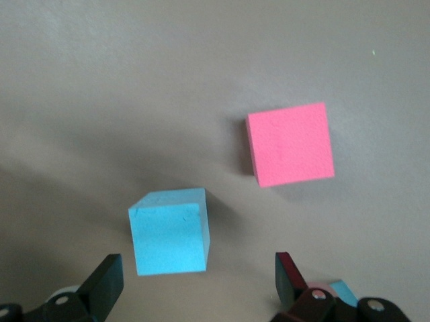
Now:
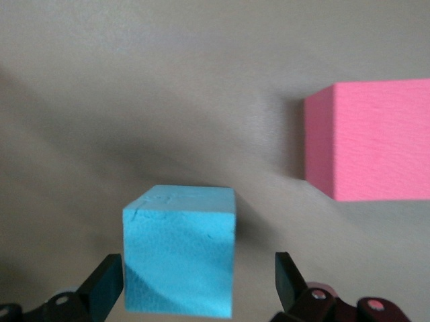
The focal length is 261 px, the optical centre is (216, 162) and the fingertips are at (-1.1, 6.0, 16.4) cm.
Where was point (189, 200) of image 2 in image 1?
[172, 199]
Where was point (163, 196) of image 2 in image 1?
[154, 199]
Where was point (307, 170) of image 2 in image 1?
[252, 168]
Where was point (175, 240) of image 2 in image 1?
[163, 225]
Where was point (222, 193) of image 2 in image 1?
[195, 191]
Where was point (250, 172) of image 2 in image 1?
[214, 174]
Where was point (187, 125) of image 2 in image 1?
[167, 145]
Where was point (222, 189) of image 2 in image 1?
[196, 189]
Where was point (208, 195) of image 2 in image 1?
[185, 194]
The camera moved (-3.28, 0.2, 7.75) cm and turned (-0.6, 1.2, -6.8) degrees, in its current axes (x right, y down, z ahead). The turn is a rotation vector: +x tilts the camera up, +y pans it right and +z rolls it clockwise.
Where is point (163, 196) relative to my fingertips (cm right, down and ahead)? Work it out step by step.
Match in image 1: (154, 199)
Lens distortion: small
Corrected for the turn = (154, 199) rotated by (0.6, -1.2, 6.8) degrees = (144, 188)
Shift in x = 144 − 163 = -19 px
Pixels from centre = 144 − 216 = -72 px
Depth = (focal length × move right − pixels from centre × move ahead) ÷ shift = (261 × (-3.28) − (-72) × 7.75) ÷ (-19) = (-856.08 − (-558)) ÷ (-19) = -298.08 ÷ (-19) = 15.7 cm
Right of the camera = (x − centre x) × depth ÷ focal length = (163 − 216) × 15.7 ÷ 261 = -3.2 cm
Down from the camera = (y − centre y) × depth ÷ focal length = (196 − 162) × 15.7 ÷ 261 = 2.0 cm
From the fingertips = (right, down, depth) − fingertips = (-3.2, 2.0, 15.7) − (-1.1, 6.0, 16.4) = (-2.1, -4.0, -0.7) cm
Between the fingers? no
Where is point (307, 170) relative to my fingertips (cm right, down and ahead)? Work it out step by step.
Match in image 1: (252, 168)
Lens distortion: small
Corrected for the turn = (252, 168) rotated by (0.6, -1.2, 6.8) degrees = (246, 169)
Shift in x = 246 − 307 = -61 px
Pixels from centre = 246 − 216 = 30 px
Depth = (focal length × move right − pixels from centre × move ahead) ÷ shift = (261 × (-3.28) − 30 × 7.75) ÷ (-61) = (-856.08 − 232.5) ÷ (-61) = -1088.58 ÷ (-61) = 17.8 cm
Right of the camera = (x − centre x) × depth ÷ focal length = (307 − 216) × 17.8 ÷ 261 = 6.2 cm
Down from the camera = (y − centre y) × depth ÷ focal length = (170 − 162) × 17.8 ÷ 261 = 0.5 cm
From the fingertips = (right, down, depth) − fingertips = (6.2, 0.5, 17.8) − (-1.1, 6.0, 16.4) = (7.3, -5.5, 1.4) cm
Between the fingers? no
